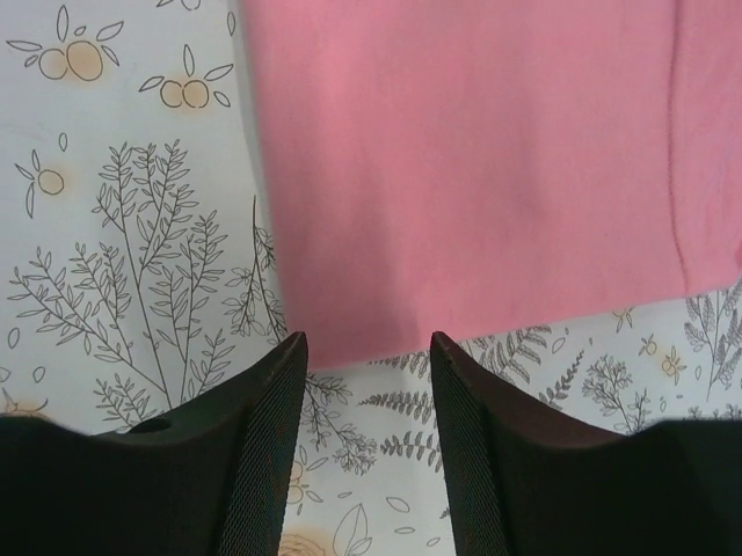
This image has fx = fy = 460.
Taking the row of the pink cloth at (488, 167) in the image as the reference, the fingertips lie below it.
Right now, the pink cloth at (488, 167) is 7.9 centimetres from the gripper tips.
